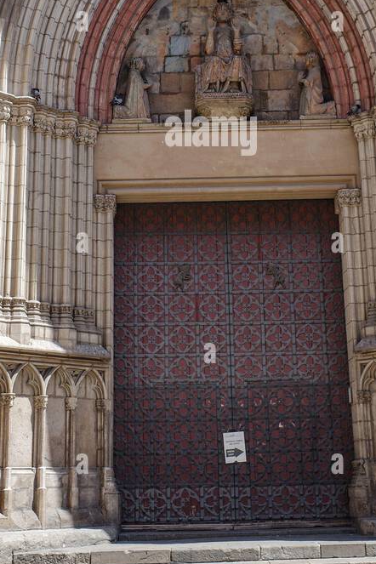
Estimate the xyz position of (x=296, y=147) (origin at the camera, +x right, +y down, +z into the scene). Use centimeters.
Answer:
(142, -175, 1271)

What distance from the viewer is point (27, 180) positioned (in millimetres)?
11775

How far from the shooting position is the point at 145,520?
1240 centimetres

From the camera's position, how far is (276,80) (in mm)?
13244

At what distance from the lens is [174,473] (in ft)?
41.2

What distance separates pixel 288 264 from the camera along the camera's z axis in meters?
13.0

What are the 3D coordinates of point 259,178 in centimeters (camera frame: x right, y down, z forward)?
(93, -134, 1267)

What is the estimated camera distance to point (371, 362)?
474 inches

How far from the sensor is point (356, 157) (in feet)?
41.5

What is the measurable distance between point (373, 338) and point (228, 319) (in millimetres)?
1907

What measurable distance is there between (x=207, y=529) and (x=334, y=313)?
10.2ft

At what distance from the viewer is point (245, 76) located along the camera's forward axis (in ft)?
42.4

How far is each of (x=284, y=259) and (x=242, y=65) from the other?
2.64 m

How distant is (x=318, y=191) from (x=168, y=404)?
3.34 meters

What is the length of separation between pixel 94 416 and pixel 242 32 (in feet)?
18.1

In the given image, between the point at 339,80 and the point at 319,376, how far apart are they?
389cm

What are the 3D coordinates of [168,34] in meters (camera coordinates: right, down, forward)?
(-0.28, -3.42, 13.36)

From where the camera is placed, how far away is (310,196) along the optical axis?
1292 cm
